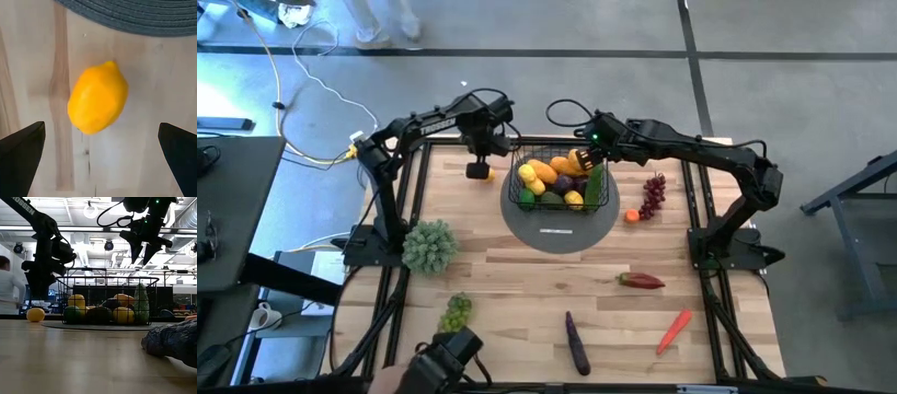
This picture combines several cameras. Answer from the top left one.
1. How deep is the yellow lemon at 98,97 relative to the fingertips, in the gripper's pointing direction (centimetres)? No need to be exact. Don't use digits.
four centimetres
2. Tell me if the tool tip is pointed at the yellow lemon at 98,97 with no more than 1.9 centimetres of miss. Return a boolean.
true
